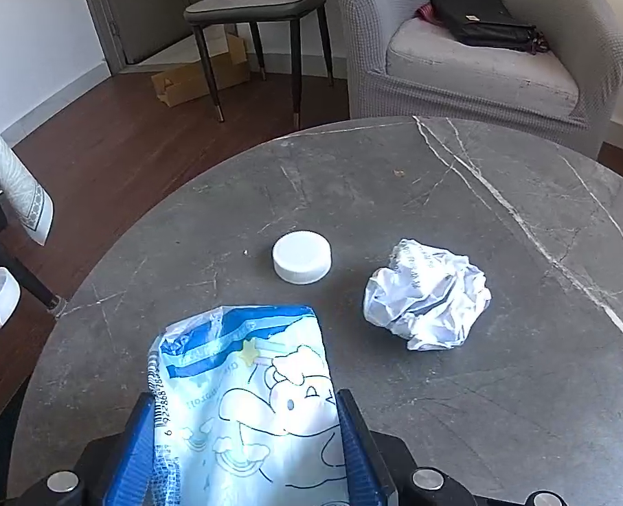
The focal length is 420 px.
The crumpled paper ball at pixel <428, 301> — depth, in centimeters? Its depth is about 17.2 centimeters.
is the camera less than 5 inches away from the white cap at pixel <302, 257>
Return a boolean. false
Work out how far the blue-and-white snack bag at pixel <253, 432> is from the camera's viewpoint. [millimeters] That's 105 millimeters.
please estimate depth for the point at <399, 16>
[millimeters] Maybe 1005 millimeters.
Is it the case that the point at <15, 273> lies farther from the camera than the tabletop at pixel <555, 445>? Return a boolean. true
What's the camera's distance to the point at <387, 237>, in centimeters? The camera is 24.3 centimeters from the point at <387, 237>.
